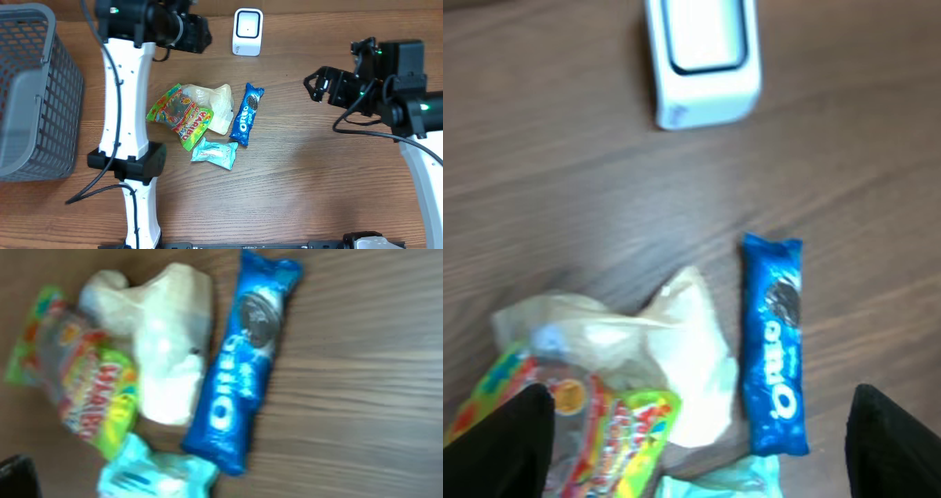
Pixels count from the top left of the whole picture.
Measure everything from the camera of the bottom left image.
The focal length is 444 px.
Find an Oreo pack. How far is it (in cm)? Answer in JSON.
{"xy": [247, 358], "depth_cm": 38.1}
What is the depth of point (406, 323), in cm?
35.1
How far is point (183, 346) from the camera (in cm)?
40.8
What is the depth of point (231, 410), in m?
0.379
